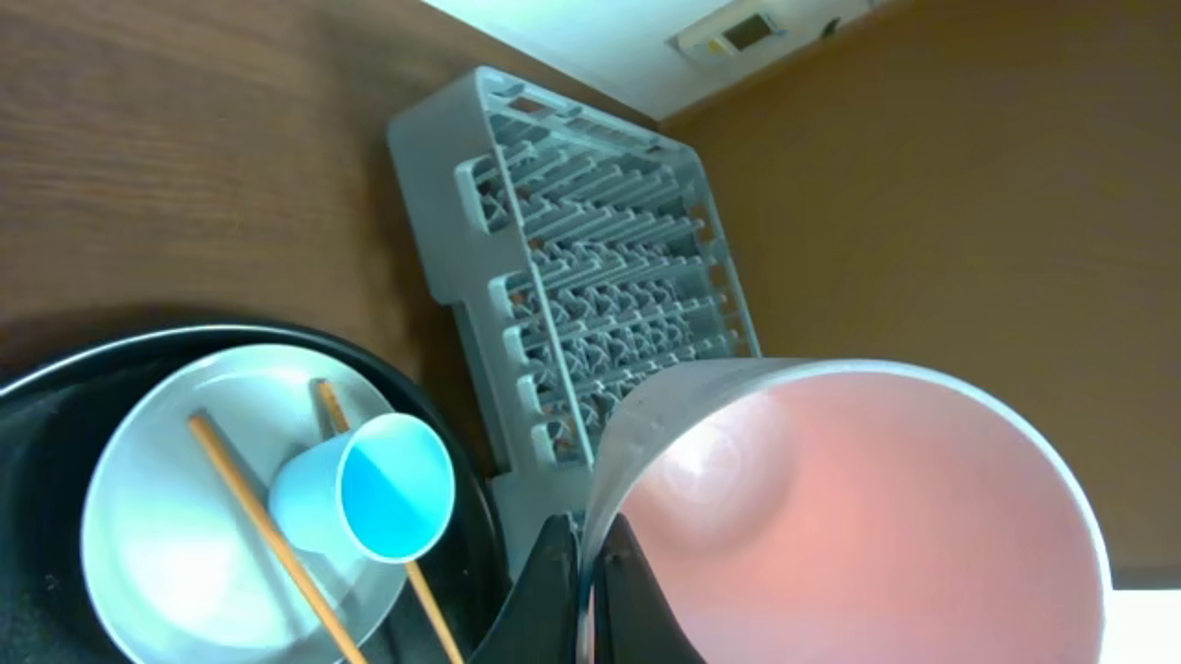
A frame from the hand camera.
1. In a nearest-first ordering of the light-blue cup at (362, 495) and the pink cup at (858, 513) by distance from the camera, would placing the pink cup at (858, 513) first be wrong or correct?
Correct
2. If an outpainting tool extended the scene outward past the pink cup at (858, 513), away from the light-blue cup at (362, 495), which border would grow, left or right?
Right
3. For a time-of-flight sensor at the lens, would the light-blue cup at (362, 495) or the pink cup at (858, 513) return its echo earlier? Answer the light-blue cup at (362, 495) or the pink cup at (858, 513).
The pink cup
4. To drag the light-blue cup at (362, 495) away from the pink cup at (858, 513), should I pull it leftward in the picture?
Yes
